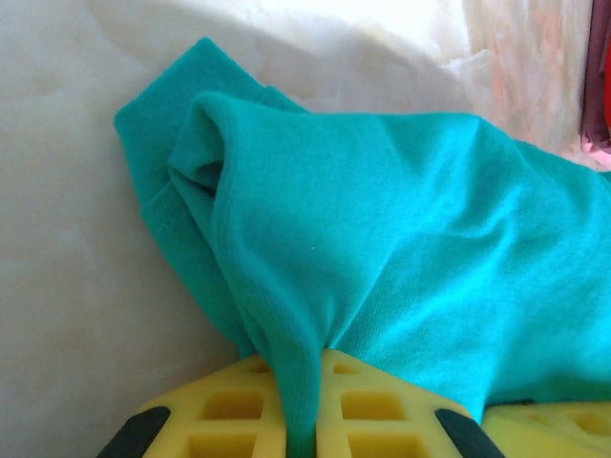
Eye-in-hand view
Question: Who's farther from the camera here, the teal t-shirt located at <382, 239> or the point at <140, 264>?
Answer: the teal t-shirt located at <382, 239>

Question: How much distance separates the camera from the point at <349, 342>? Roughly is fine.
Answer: 11 centimeters

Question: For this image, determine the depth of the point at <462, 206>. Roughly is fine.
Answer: 14 centimeters

